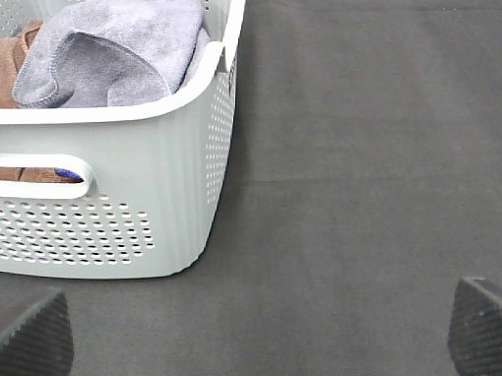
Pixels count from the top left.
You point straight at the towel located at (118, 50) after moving 11.5 cm to the left and 3.5 cm up.
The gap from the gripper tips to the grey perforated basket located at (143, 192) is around 19.9 cm.
